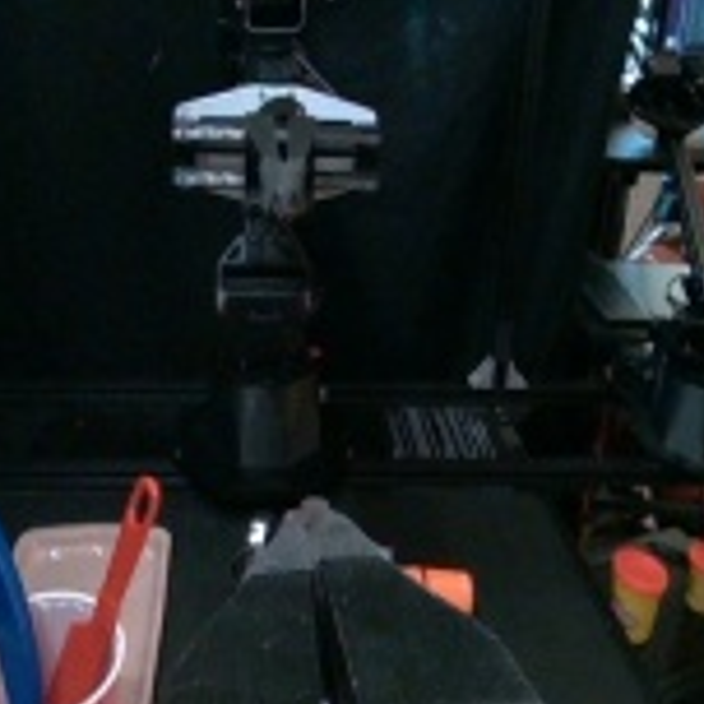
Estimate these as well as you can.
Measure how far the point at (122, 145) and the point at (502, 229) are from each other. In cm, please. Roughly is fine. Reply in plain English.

The point at (502, 229) lies at a distance from the point at (122, 145) of about 46 centimetres.

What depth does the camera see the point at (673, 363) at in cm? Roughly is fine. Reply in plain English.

The point at (673, 363) sits 83 centimetres from the camera.

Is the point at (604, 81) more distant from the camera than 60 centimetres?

Yep.

